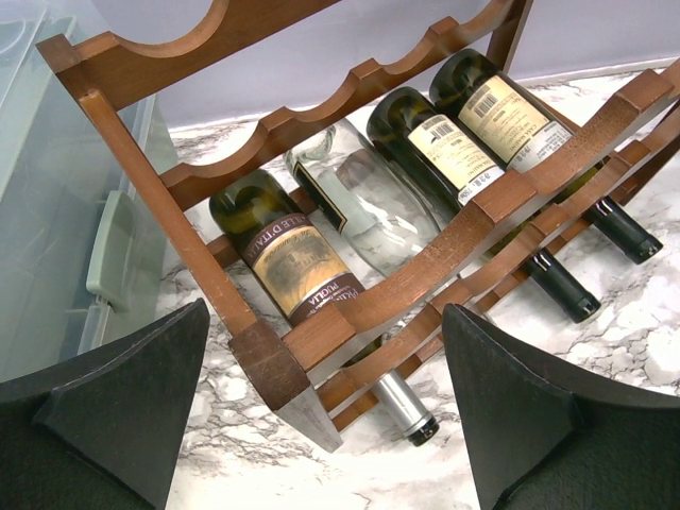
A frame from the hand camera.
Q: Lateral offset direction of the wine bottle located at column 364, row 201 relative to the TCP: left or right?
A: Right
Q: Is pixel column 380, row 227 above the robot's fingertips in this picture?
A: Yes
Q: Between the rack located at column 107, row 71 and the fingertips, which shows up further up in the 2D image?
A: The rack located at column 107, row 71
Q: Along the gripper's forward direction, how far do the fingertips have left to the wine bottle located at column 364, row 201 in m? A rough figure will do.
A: ~0.21 m
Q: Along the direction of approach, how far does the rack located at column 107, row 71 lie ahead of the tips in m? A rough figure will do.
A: ~0.14 m
